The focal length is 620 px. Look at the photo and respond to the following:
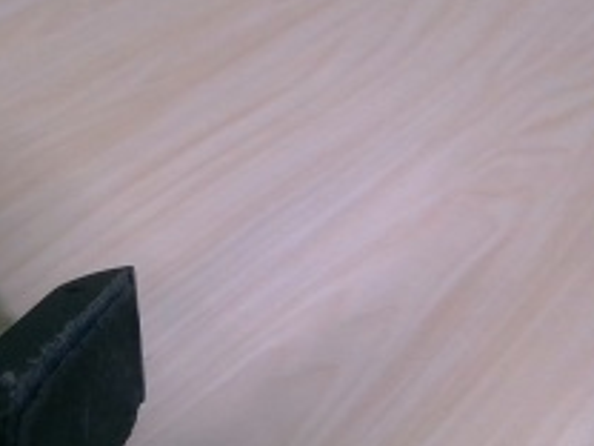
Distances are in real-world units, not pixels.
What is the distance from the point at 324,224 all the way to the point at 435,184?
0.212ft

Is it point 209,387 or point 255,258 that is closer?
point 209,387

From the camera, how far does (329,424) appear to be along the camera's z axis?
253mm

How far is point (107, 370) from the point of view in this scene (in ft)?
0.28

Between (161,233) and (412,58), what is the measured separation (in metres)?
0.18

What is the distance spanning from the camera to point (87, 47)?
0.36 metres

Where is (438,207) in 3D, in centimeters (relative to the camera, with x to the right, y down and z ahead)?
(7.2, -0.8, 31.4)

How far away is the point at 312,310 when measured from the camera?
280 millimetres

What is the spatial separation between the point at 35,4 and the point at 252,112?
151mm

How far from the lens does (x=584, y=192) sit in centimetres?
32.5

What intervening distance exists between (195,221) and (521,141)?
183mm

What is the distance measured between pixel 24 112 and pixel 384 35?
0.21 metres

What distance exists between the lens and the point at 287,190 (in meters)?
0.31

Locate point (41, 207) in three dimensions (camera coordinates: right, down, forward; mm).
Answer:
(-122, -7, 304)

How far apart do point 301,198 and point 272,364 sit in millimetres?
87

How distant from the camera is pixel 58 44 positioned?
36.2 centimetres

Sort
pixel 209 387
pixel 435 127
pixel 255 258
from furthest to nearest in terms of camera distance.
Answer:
pixel 435 127
pixel 255 258
pixel 209 387

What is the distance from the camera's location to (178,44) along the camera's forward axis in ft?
1.20

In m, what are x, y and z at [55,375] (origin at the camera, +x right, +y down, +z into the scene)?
(-0.028, 0.018, 0.071)

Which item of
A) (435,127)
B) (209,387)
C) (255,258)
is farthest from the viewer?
(435,127)

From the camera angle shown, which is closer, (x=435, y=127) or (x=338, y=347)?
(x=338, y=347)

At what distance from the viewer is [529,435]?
0.833 ft
